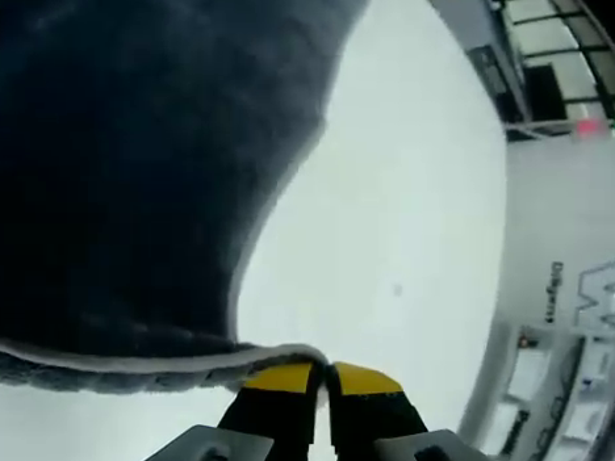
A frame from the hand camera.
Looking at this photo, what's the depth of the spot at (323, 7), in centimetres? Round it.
25 centimetres.

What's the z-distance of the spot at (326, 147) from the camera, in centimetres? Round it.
26 centimetres.

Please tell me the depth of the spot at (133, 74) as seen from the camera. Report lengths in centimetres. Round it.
15 centimetres.

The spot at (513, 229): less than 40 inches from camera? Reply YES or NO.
NO.

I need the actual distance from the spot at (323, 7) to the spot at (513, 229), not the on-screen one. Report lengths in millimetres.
2558 millimetres.

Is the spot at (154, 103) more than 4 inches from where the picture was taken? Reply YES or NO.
YES.

